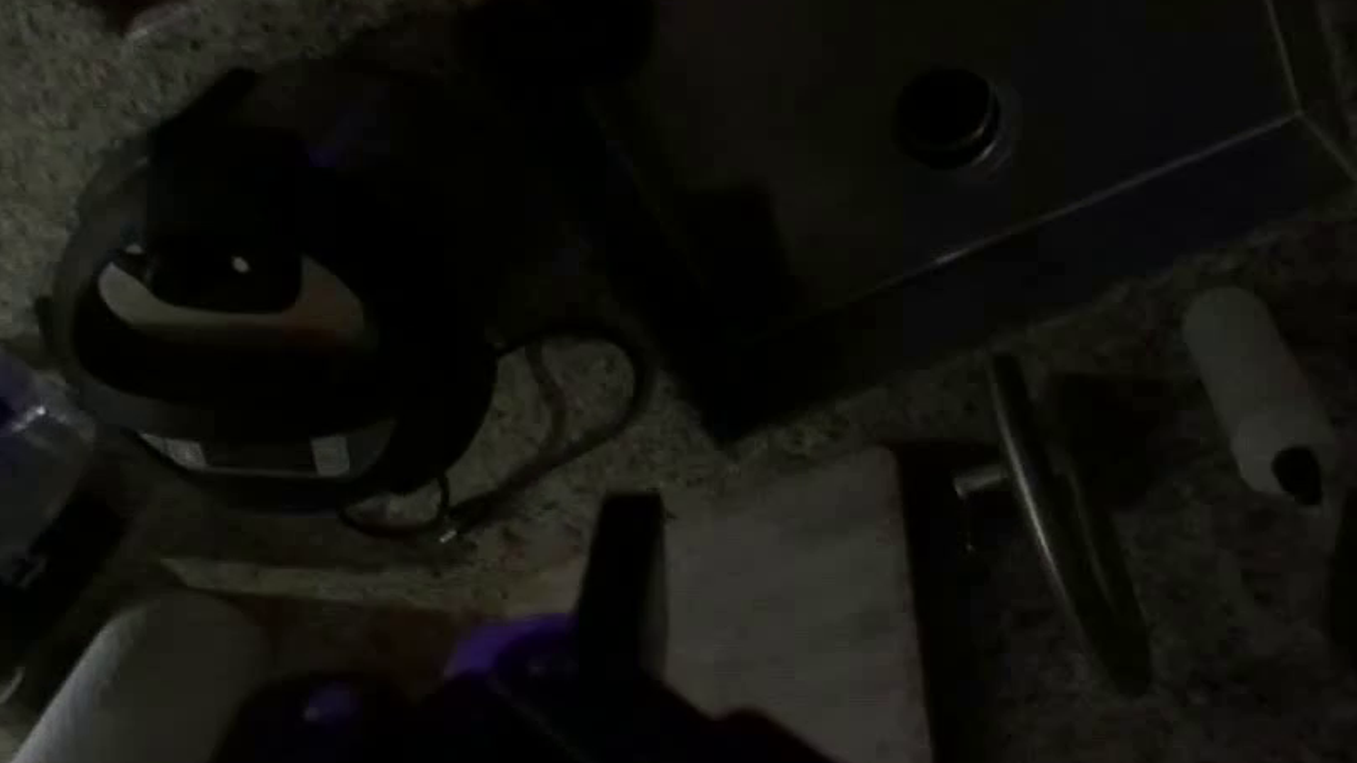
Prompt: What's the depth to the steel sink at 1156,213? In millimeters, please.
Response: 978 millimeters or so.

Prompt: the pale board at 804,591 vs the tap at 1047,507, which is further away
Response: The pale board is more distant.

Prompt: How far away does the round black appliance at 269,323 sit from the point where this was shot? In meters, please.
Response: Maybe 0.682 meters.

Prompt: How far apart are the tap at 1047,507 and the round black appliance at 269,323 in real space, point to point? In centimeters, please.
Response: Somewhere around 43.2 centimeters.

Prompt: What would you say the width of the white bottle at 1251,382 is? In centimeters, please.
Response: 6.4 centimeters or so.

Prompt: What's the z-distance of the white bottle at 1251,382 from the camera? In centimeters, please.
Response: 83.2 centimeters or so.

